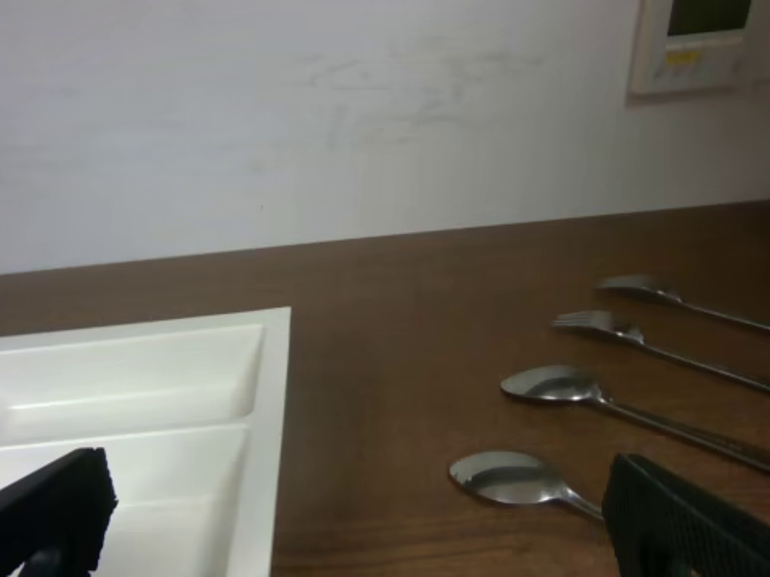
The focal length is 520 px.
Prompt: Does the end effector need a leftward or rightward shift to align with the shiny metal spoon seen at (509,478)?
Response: right

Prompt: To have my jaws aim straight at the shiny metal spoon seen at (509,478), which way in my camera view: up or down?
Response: down

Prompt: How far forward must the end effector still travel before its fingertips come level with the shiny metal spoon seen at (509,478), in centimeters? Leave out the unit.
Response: 16.0

